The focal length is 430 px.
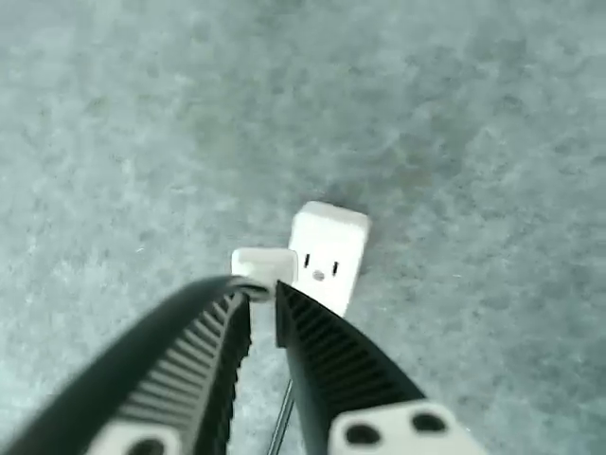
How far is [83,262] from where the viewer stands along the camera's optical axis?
0.239m

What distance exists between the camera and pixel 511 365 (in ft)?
0.605

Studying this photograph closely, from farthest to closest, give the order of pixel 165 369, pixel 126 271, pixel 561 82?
pixel 126 271 > pixel 561 82 > pixel 165 369

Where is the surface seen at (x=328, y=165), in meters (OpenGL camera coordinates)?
(0.012, 0.028, -0.189)

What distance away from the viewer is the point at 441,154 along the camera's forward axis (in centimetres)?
17.5

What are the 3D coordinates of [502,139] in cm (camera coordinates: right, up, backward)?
(8.0, 3.5, -17.1)

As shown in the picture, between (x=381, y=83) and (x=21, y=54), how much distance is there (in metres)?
0.189

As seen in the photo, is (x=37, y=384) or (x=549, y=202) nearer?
(x=549, y=202)

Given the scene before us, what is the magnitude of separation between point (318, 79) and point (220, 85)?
4.7 cm

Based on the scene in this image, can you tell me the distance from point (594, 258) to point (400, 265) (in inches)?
2.94

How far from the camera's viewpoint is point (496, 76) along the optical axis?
0.167 metres

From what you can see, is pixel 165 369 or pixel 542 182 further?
pixel 542 182

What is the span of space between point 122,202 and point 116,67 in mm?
66

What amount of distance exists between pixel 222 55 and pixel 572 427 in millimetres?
223

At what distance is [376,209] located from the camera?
0.613ft

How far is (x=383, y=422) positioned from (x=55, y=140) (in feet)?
0.732

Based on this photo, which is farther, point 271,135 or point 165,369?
point 271,135

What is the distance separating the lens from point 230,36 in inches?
7.62

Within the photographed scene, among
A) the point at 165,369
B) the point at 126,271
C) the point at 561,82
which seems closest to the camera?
the point at 165,369

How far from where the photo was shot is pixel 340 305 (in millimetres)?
196

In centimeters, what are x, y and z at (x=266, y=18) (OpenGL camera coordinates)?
(-1.5, 9.1, -18.7)

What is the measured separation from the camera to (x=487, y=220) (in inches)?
7.04

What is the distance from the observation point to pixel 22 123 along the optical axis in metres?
0.230
